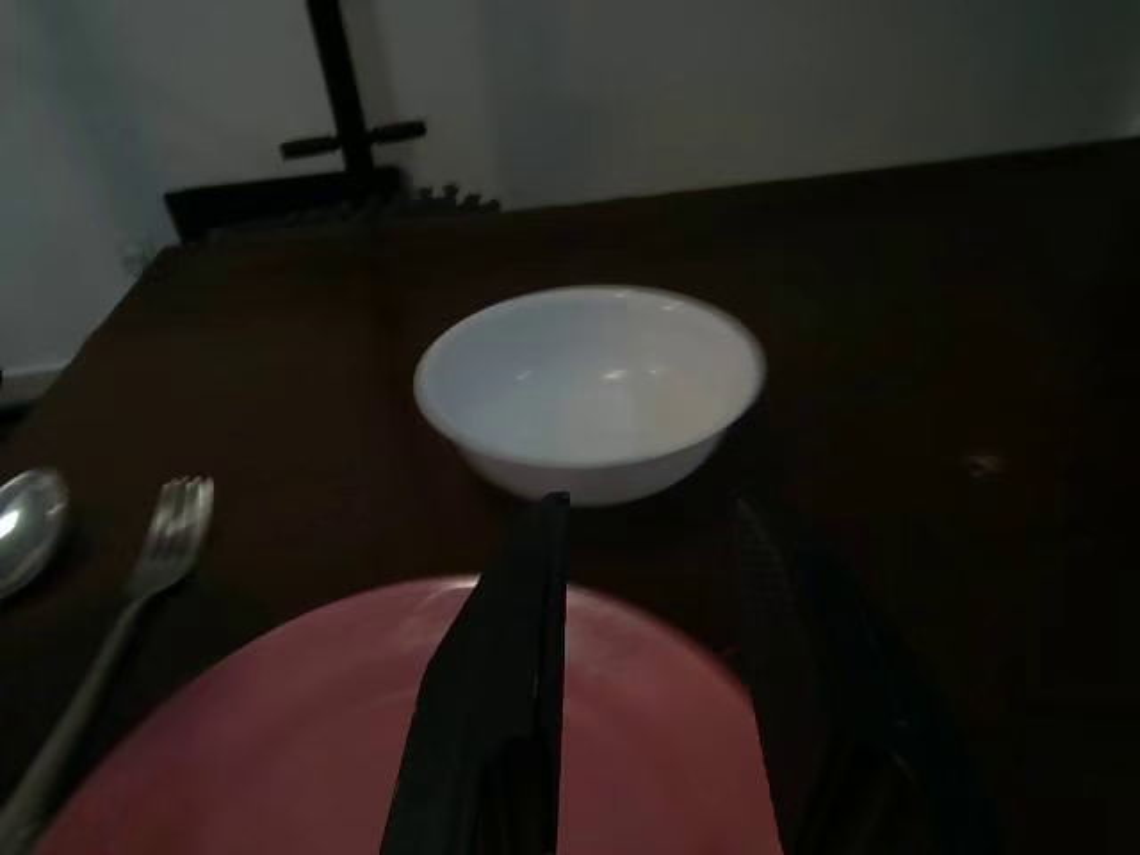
1. For this image, determine the depth of the white bowl.
a: 0.375 m
b: 0.177 m
a
2. narrower than 0.07 m, the white bowl?
a: Yes
b: No
b
3. For the log: distance between the white bowl @ 592,392 and the fork @ 180,521?
a: 0.104 m
b: 0.210 m
b
4. If I'm looking through this camera, how far away is the spoon?
a: 0.343 m
b: 0.577 m
a
5. Guess how far the fork is from the lens.
a: 0.707 m
b: 1.426 m
c: 0.351 m
c
